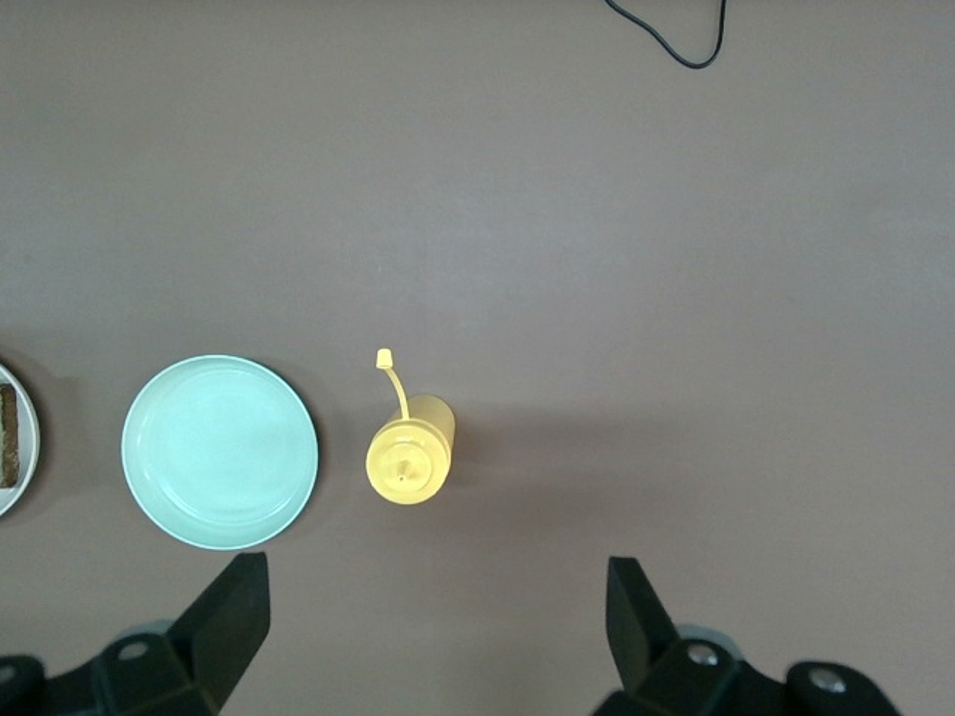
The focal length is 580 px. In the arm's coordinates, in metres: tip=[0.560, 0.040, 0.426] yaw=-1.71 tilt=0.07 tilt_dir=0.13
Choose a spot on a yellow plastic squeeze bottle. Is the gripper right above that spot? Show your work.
Yellow plastic squeeze bottle: at (411, 455)
Where the gripper would land: (475, 400)
Offset right in the picture ≈ -0.043 m
Offset up in the picture ≈ -0.020 m
Picture right, in the arm's axes = (cos(yaw), sin(yaw)) = (cos(-1.71), sin(-1.71)) = (-0.139, -0.990)
Picture up, in the arm's axes = (-sin(yaw), cos(yaw)) = (0.990, -0.139)
Move = offset right × picture right + offset up × picture up = -0.043 × (-0.139, -0.990) + (-0.020) × (0.990, -0.139) = (-0.014, 0.045) m
New position = tip + move = (0.560, 0.040) + (-0.014, 0.045) = (0.546, 0.085) m
Distance to move = √((-0.014)² + 0.045²) = 0.047 m
Lined up (within 0.02 m)? 0.047 ≥ 0.02, so no
